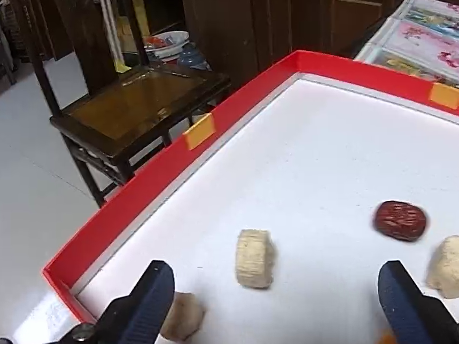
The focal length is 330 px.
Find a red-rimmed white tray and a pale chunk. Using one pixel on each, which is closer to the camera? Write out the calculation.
Red-rimmed white tray: pixel (298, 156), depth: about 21.4 cm
Pale chunk: pixel (254, 253), depth: about 13.5 cm
Depths: 13.5 < 21.4
Closer: pale chunk
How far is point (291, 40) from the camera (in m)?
1.477
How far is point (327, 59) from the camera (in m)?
0.272
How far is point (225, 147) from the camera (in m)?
0.224
